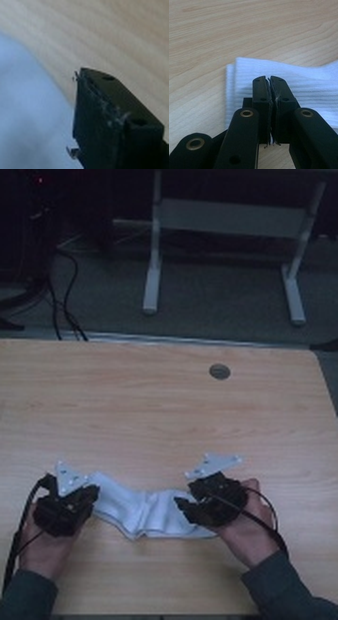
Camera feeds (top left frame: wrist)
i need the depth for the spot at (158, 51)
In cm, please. 18.3 cm
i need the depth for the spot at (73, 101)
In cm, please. 16.1 cm
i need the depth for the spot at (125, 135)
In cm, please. 7.9 cm
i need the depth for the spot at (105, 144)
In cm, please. 8.7 cm
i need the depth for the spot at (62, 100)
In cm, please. 15.7 cm
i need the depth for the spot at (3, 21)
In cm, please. 16.7 cm
